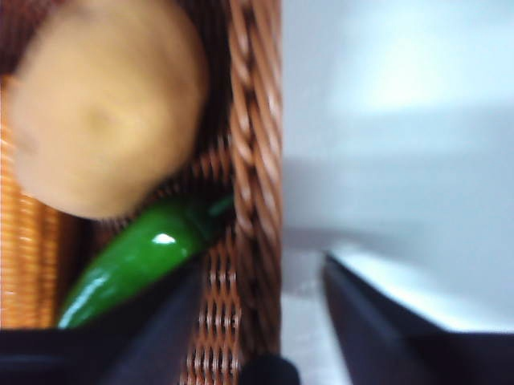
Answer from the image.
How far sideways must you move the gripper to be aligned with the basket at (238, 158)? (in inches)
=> left 0.4 inches
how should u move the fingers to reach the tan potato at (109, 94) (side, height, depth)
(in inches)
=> left 1.9 inches, up 2.3 inches, forward 0.5 inches
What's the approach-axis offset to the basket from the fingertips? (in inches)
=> 0.2 inches
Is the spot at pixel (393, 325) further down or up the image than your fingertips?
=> down
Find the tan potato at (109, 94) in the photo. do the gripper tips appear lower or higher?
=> lower
